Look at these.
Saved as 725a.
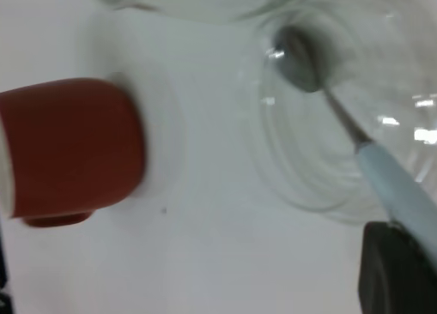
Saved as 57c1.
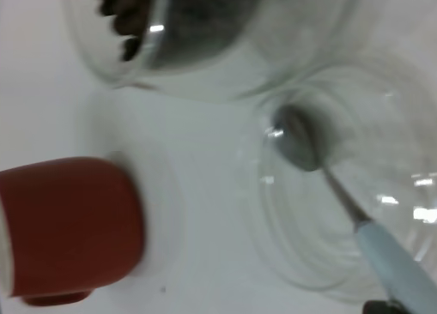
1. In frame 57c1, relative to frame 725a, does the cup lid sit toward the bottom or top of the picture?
bottom
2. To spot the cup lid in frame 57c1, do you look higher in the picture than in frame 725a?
no
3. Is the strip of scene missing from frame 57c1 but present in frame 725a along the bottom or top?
bottom
